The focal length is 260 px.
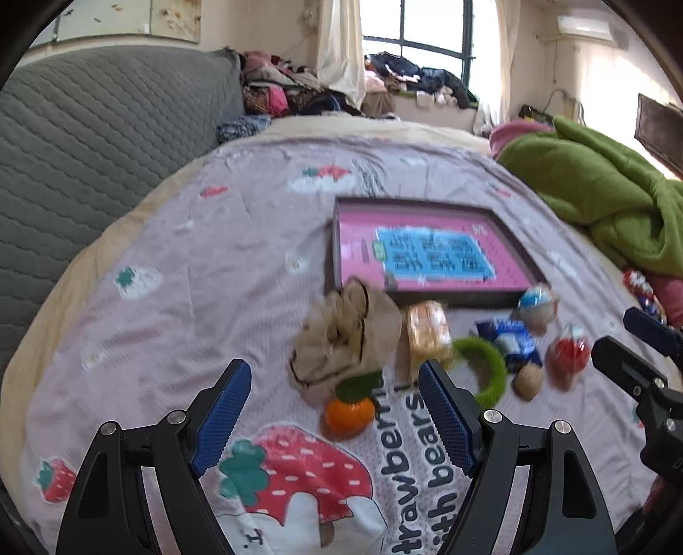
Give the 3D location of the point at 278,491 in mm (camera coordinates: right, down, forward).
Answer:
(-41, 140, 144)

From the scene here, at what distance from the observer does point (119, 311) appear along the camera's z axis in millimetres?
249

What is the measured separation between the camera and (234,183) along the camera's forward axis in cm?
52.8

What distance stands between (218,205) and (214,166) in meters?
0.28

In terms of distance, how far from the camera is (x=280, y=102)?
1.36 m

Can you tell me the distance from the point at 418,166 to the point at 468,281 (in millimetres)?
452

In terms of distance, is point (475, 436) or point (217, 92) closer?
point (475, 436)

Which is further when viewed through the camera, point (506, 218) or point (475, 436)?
point (506, 218)

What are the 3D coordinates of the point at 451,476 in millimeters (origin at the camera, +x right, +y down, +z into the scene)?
(85, 137, 148)

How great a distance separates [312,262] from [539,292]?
0.29 meters

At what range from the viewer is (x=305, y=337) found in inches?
8.82

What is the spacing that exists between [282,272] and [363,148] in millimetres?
606

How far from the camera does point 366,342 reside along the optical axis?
0.20 meters

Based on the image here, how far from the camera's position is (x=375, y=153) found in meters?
0.69

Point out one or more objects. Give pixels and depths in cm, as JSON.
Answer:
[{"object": "bedspread", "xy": [171, 299], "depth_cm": 28.1}, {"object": "tangerine", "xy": [348, 416], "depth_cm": 17.7}]

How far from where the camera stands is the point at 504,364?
20.0 cm

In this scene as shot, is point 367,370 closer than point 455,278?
Yes

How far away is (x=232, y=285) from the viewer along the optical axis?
11.74 inches
